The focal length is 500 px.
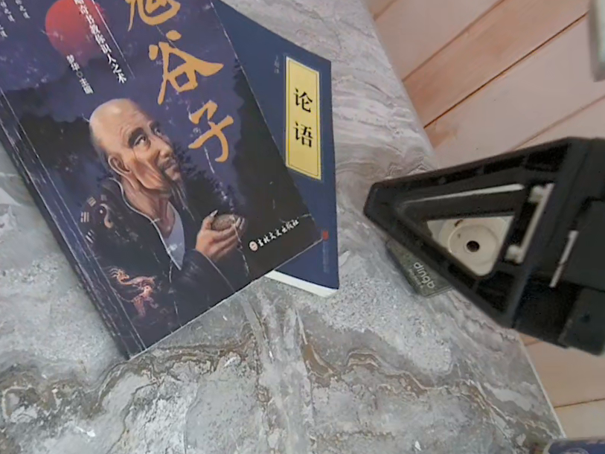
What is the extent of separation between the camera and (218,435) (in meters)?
0.25

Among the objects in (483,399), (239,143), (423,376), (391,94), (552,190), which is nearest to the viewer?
(552,190)

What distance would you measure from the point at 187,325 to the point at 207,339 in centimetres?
1.4

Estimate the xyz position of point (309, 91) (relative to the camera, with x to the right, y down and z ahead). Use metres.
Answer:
(0.001, -0.089, 0.396)

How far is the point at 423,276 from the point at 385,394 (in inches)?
3.69

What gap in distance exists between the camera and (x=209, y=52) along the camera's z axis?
303mm

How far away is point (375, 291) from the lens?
38.6 centimetres

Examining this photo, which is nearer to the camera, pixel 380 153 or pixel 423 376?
pixel 423 376

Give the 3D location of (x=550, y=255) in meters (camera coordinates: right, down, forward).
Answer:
(0.085, 0.012, 0.202)

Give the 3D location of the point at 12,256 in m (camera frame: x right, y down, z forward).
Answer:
(-0.136, 0.012, 0.215)

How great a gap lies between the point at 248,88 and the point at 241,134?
0.03 m

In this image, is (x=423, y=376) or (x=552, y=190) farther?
(x=423, y=376)

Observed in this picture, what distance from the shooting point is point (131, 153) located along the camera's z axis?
0.26m

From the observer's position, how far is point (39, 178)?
0.22m

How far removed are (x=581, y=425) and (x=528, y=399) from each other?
0.14 m

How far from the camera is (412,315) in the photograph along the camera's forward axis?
40.6 cm

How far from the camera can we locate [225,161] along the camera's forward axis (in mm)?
289

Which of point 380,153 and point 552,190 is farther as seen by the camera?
point 380,153

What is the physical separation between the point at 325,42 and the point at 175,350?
0.30m

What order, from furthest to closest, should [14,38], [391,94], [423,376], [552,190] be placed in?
[391,94]
[423,376]
[14,38]
[552,190]

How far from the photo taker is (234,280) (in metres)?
0.27

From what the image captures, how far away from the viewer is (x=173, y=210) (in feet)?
0.85

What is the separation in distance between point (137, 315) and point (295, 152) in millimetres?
172
